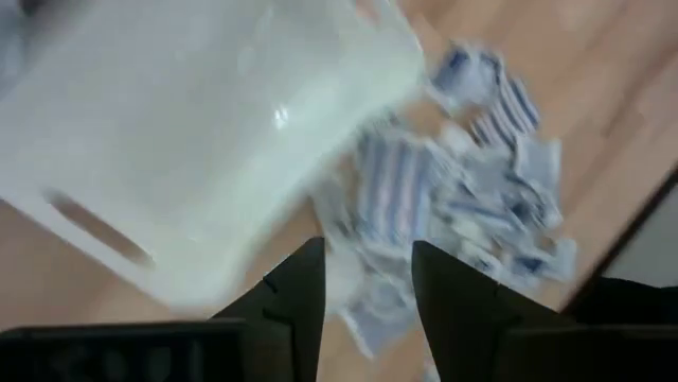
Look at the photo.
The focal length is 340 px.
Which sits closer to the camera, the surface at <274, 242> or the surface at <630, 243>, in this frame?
the surface at <274, 242>
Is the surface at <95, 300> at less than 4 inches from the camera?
nope
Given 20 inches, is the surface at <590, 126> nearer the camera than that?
yep
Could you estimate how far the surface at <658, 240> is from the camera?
15 inches
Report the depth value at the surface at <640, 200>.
14 inches
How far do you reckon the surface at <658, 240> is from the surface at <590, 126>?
7 inches
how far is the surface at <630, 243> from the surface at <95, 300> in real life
20 inches
